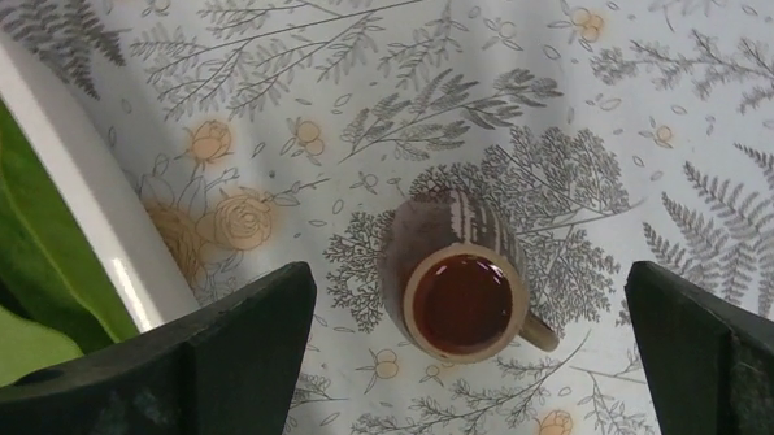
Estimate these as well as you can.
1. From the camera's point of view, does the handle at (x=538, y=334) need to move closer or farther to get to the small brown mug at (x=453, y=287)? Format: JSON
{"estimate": "closer"}
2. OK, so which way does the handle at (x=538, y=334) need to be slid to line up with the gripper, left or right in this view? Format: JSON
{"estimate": "left"}
